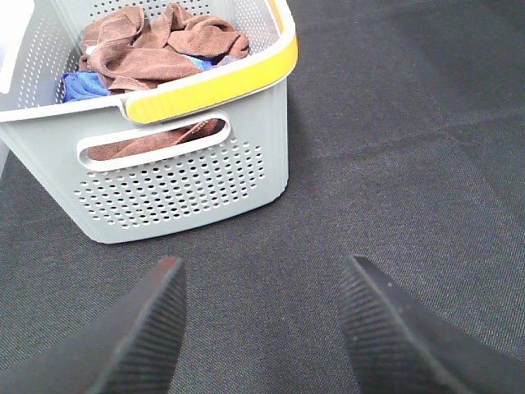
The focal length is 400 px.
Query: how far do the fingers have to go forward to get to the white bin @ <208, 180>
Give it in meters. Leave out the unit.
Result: 0.250
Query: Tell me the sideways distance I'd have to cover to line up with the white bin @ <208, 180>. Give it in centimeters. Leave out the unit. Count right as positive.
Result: -4.5
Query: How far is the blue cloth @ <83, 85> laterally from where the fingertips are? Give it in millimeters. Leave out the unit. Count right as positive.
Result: -207
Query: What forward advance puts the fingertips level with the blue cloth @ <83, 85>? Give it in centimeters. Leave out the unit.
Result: 39.7
